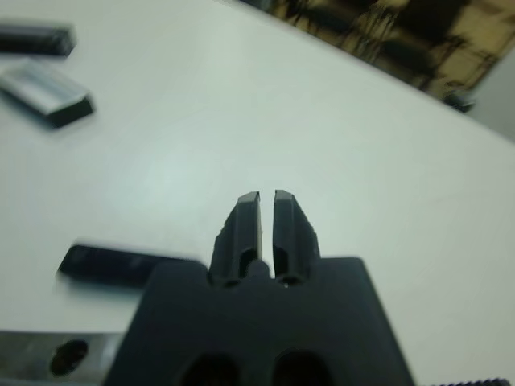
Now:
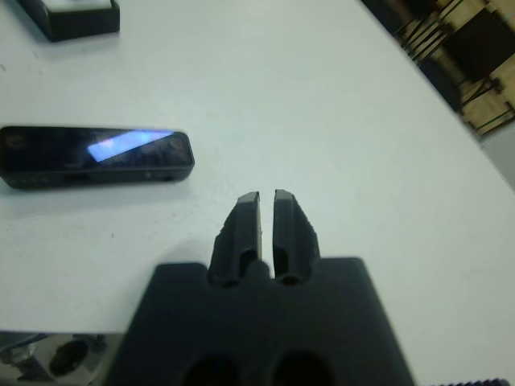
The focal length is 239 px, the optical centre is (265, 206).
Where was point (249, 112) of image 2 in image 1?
[197, 136]
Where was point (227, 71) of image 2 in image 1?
[175, 114]
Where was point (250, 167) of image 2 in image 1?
[203, 171]
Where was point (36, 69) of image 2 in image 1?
[46, 150]
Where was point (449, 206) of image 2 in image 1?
[399, 156]
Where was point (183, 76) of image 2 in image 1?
[143, 127]
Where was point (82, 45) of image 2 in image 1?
[72, 128]
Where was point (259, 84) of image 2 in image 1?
[202, 114]
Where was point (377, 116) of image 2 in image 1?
[313, 106]
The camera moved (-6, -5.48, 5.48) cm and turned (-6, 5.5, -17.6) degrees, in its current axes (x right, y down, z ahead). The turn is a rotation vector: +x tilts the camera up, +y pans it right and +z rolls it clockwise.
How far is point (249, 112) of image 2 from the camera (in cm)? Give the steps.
Match in image 1: (197, 136)
Lens distortion: small
With the camera's turn undone = (197, 136) rotated by (6, -5.5, 17.6) degrees = (199, 83)
Shift in x = 199 − 249 = -50 px
Pixels from centre = 199 − 265 = -66 px
Depth = (focal length × move right − pixels from centre × move ahead) / shift = (239 × (-6) − (-66) × 5.48) / (-50) = (-1434 − (-361.68)) / (-50) = -1072.32 / (-50) = 21.4 cm
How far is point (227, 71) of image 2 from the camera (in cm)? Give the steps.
Match in image 1: (175, 114)
Lens distortion: small
With the camera's turn undone = (175, 114) rotated by (6, -5.5, 17.6) degrees = (182, 51)
Shift in x = 182 − 227 = -45 px
Pixels from centre = 182 − 265 = -83 px
Depth = (focal length × move right − pixels from centre × move ahead) / shift = (239 × (-6) − (-83) × 5.48) / (-45) = (-1434 − (-454.84)) / (-45) = -979.16 / (-45) = 21.8 cm
